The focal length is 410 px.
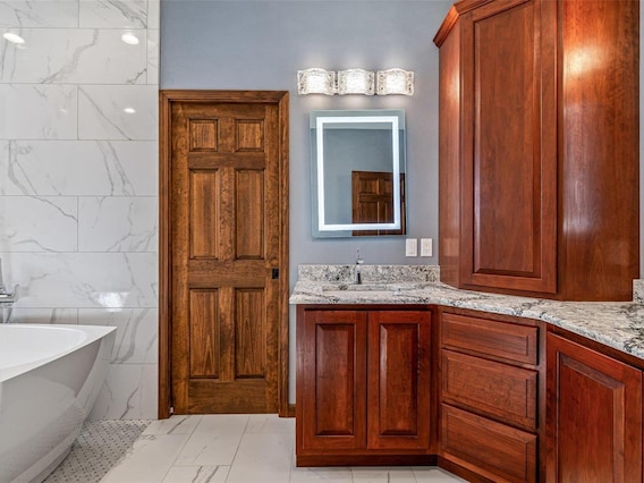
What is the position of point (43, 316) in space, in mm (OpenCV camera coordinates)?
(-1819, 493, 2667)

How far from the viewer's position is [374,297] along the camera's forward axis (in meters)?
2.03

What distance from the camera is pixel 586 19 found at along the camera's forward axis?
6.21ft

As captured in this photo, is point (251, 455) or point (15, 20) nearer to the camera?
point (251, 455)

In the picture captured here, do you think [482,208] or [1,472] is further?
[482,208]

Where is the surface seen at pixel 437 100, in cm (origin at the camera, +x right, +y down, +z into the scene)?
(76, -93, 270)

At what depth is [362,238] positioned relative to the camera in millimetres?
2716

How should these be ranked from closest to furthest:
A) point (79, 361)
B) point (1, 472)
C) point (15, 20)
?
point (1, 472) → point (79, 361) → point (15, 20)

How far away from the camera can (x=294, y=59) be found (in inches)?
106

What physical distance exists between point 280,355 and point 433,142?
5.71ft

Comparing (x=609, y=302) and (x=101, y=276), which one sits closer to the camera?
(x=609, y=302)

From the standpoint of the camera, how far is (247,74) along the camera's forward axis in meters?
2.70

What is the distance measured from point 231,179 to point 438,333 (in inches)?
64.9

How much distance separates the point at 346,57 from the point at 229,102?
83 centimetres

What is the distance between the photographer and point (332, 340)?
2043 mm

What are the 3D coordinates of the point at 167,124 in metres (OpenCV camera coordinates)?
(-1.02, -0.77, 2.69)

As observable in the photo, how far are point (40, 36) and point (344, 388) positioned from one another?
9.50 ft

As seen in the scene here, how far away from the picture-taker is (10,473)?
1.71 m

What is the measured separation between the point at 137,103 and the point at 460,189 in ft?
6.92

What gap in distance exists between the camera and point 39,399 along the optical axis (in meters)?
1.73

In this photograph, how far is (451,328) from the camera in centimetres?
198

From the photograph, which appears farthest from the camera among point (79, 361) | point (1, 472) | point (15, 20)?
point (15, 20)

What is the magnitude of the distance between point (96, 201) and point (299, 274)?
1414 mm
